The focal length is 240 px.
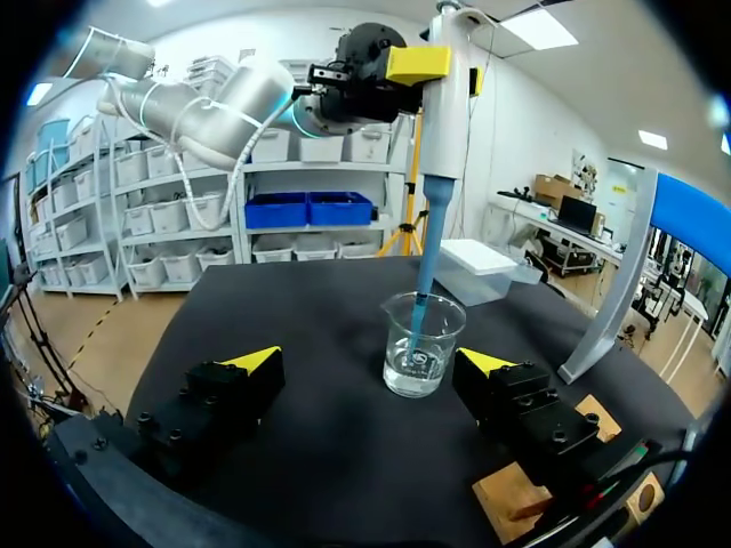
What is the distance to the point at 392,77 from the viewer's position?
0.384 feet

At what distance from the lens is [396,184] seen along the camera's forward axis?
2.05 m

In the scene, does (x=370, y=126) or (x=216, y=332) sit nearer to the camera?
(x=216, y=332)

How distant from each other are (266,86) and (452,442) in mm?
448

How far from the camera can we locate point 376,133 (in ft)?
4.52

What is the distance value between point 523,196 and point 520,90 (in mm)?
1623

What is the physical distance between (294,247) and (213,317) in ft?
5.06

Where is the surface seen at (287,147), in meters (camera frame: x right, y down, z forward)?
(-0.536, -0.765, 1.357)

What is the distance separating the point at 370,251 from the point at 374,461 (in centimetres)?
190.1

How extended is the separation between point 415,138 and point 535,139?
7.302 ft

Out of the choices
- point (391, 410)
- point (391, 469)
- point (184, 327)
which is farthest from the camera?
point (184, 327)

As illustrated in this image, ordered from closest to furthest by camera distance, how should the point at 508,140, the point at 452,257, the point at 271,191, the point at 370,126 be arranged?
the point at 452,257
the point at 370,126
the point at 271,191
the point at 508,140

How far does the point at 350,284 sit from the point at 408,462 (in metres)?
0.29

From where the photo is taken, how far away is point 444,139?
0.12 metres

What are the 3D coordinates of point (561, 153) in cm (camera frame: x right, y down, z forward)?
(287.7, -170.4, 247.6)

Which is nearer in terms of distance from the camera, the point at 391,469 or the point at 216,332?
the point at 391,469

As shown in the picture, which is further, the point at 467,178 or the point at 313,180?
the point at 467,178

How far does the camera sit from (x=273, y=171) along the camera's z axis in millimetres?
1810

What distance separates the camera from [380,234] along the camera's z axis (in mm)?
2154

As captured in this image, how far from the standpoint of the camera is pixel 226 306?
0.30 metres

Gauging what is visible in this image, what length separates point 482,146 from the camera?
7.177ft

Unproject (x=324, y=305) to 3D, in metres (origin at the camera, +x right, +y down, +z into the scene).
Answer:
(-0.064, 0.054, 0.331)

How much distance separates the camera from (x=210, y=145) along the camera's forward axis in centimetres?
24.7
